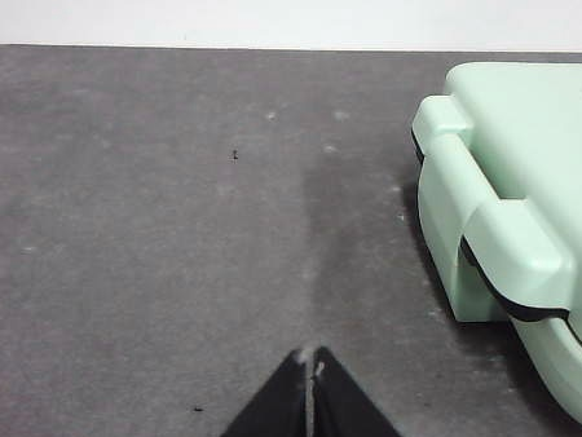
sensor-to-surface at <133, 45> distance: 27.1 inches.
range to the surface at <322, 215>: 15.2 inches.
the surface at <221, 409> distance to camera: 10.0 inches.
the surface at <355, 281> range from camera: 12.9 inches.
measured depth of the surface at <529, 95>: 13.1 inches.
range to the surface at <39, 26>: 26.3 inches.
